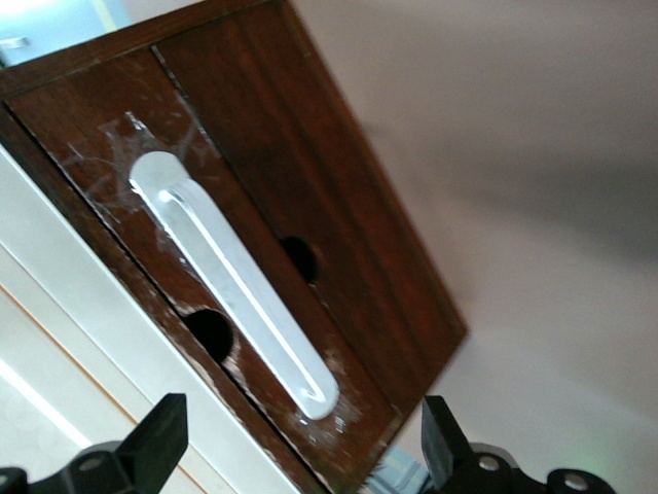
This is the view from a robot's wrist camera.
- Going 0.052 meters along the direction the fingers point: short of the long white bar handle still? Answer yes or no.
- yes
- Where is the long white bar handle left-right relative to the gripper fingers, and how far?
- left by 0.052 meters
